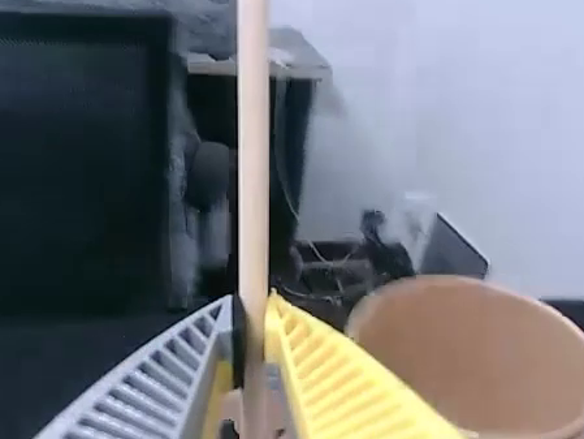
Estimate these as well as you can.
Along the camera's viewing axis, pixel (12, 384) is 16.0 in out.
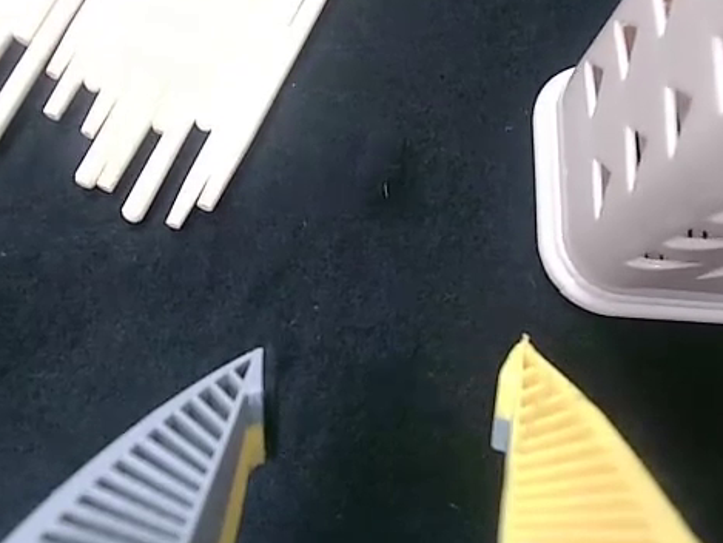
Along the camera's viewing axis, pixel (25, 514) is 6.1 in out.
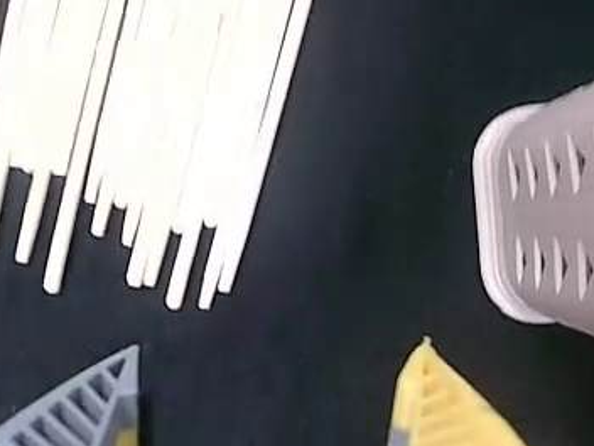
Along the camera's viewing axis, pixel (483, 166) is 10.6 in out.
